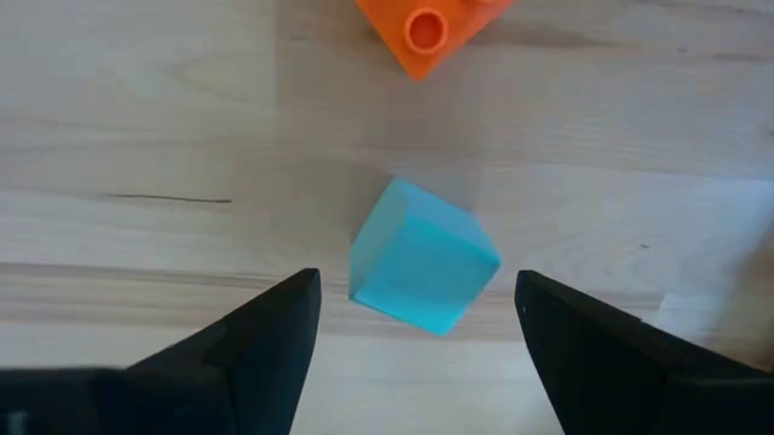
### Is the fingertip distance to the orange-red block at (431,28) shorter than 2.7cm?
no

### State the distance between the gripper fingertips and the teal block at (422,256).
14mm

